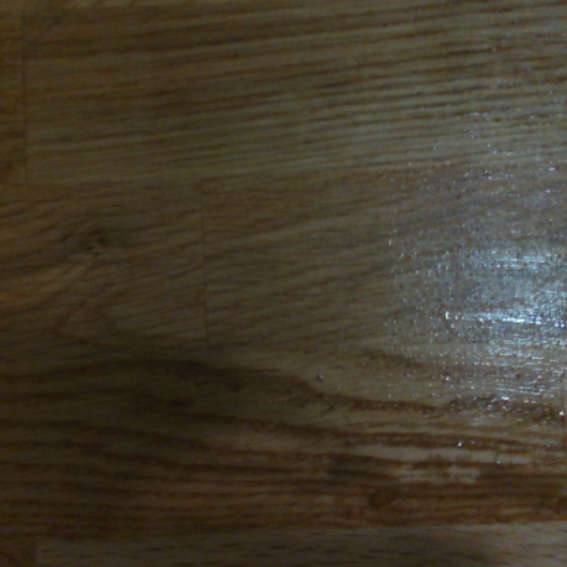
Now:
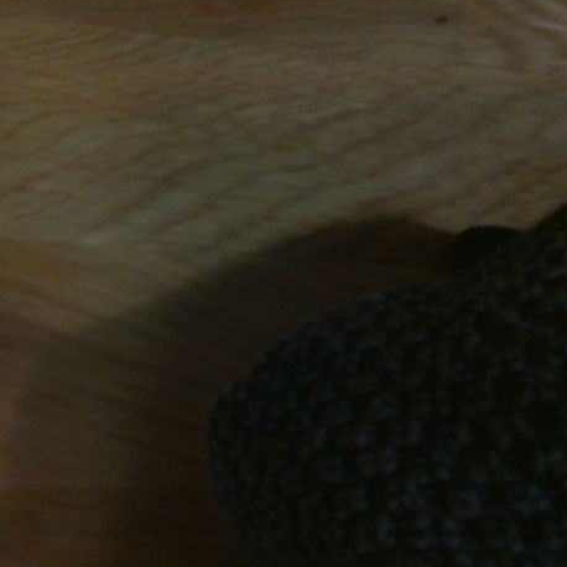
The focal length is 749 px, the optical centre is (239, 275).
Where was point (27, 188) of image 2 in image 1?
out of view
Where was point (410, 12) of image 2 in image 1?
out of view
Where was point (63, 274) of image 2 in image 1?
out of view
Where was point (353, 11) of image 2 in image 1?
out of view
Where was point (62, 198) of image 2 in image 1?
out of view
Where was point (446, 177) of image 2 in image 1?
out of view
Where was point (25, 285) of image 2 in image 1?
out of view
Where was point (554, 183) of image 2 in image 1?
out of view
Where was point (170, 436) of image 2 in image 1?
out of view
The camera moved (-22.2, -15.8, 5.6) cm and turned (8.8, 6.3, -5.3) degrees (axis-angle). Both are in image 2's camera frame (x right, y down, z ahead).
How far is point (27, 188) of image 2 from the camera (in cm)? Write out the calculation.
In image 1: out of view, so can't triangulate
Estimated depth ≈ 16.9 cm
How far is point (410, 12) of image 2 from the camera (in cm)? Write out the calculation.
In image 1: out of view, so can't triangulate
Estimated depth ≈ 18.8 cm
